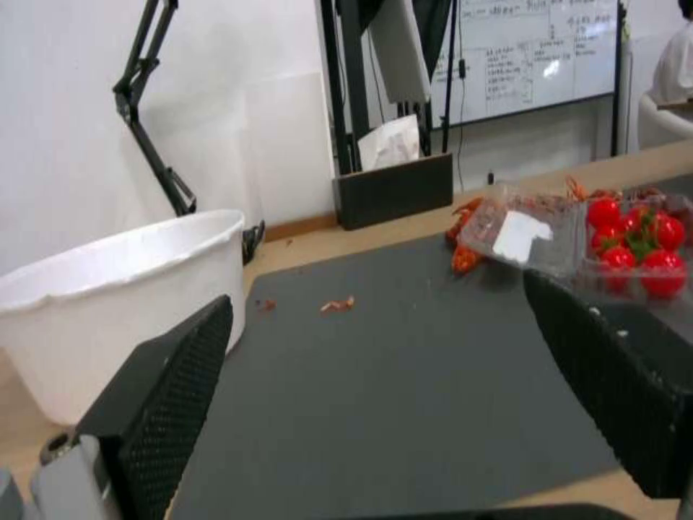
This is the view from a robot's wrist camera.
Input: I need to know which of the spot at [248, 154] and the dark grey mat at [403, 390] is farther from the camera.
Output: The spot at [248, 154], it's more distant.
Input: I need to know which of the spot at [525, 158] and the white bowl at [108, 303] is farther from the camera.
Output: The spot at [525, 158], it's more distant.
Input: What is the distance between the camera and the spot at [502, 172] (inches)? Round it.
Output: Roughly 109 in.
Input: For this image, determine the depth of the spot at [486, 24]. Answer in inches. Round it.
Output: Somewhere near 93 in.
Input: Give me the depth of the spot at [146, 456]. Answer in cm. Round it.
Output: Maybe 7 cm.
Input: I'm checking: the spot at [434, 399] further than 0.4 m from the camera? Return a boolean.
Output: false
